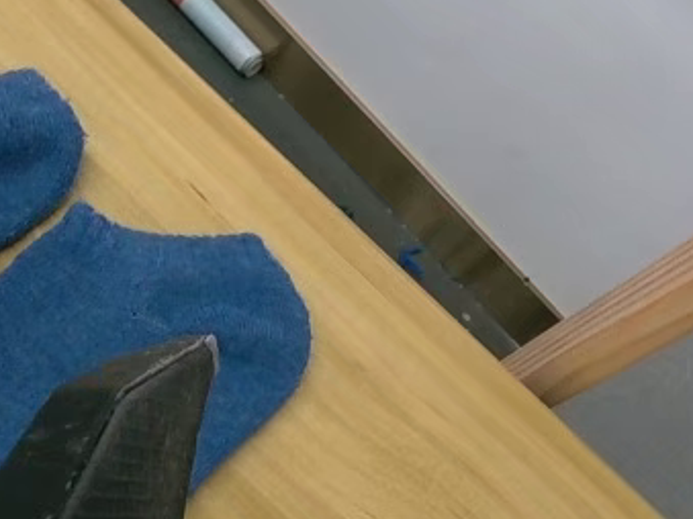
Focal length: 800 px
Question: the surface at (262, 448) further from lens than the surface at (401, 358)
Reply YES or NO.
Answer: NO

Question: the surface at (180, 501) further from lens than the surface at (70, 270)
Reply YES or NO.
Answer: NO

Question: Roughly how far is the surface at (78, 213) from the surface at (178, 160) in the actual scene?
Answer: 4.6 cm

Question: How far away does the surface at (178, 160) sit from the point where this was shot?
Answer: 30.3 cm

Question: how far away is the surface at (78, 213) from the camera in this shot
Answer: 27.2 cm

